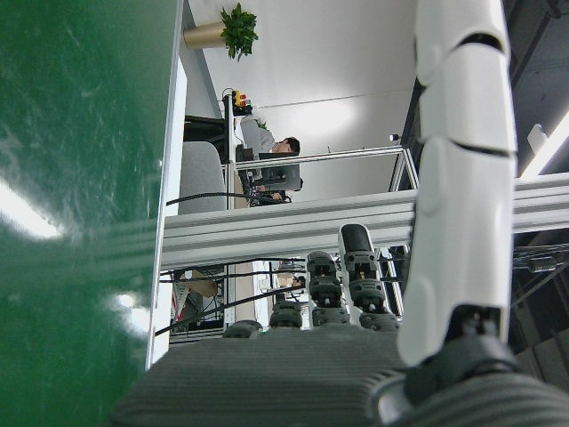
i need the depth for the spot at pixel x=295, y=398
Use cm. roughly 6.9 cm
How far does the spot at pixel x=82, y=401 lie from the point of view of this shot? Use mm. roughly 205 mm
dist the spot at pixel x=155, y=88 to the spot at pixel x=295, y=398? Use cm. roughly 37.1 cm
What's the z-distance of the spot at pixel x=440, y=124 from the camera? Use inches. roughly 2.8 in
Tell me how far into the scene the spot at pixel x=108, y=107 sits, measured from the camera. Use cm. roughly 27.1 cm
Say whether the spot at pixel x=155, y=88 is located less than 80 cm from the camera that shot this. yep
